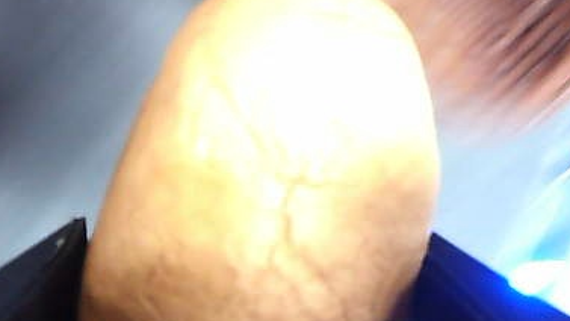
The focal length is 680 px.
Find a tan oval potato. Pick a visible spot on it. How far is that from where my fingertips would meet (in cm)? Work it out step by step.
Where the fingertips would meet: at (237, 239), depth ≈ 13.3 cm
Tan oval potato: at (262, 235), depth ≈ 10.9 cm
Ahead = object depth - fingertip depth = 10.9 - 13.3 = -2.4 cm
Right of the fingertips ≈ 0.4 cm
Down from the fingertips ≈ -0.6 cm
Straight-line distance = √(ahead² + right² + down²) = √((-2.4)² + 0.4² + (-0.6)²) = 2.5 cm
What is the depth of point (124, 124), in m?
0.28
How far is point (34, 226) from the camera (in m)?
0.26
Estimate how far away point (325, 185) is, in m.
0.11
